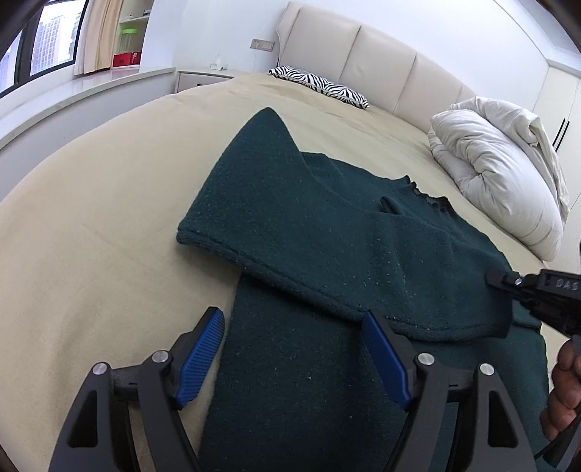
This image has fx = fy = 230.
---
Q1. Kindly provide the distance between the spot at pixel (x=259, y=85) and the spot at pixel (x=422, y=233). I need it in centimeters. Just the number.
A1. 75.8

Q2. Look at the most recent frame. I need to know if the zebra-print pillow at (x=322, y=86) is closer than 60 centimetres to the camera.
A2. No

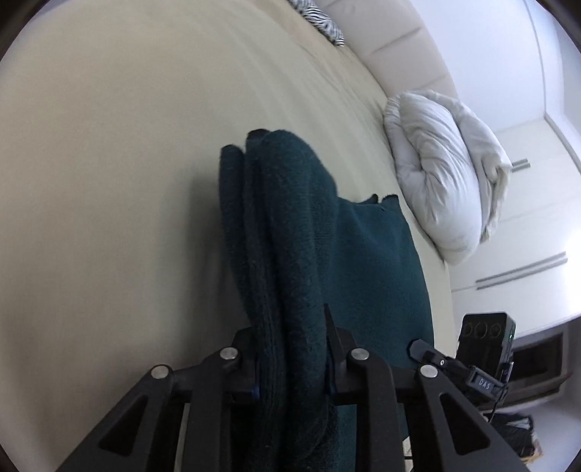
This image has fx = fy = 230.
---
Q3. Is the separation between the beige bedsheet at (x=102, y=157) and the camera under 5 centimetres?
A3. No

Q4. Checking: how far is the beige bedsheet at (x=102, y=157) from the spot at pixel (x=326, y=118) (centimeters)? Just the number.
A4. 33.2

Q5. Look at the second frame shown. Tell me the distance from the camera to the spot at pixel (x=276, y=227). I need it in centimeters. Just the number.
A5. 9.1

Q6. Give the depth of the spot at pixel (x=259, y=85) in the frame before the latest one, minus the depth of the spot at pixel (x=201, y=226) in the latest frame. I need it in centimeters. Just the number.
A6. 55.6

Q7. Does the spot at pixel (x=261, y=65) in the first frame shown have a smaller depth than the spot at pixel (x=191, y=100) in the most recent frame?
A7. No

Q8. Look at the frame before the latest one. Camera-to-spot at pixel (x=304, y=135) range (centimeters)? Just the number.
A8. 36.3

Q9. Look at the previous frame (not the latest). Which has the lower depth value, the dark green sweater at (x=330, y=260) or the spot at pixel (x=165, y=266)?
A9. spot at pixel (x=165, y=266)

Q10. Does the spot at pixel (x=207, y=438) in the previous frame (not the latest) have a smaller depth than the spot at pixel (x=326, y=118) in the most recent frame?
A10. Yes

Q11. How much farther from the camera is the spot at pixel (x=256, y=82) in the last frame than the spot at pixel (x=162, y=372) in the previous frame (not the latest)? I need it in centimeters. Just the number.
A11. 16.6

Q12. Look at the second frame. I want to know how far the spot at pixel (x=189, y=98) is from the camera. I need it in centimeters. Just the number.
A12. 15.1

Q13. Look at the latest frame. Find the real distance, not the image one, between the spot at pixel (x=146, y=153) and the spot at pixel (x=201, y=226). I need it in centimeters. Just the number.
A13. 5.9

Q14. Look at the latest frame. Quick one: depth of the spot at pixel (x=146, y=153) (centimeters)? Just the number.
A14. 11.6

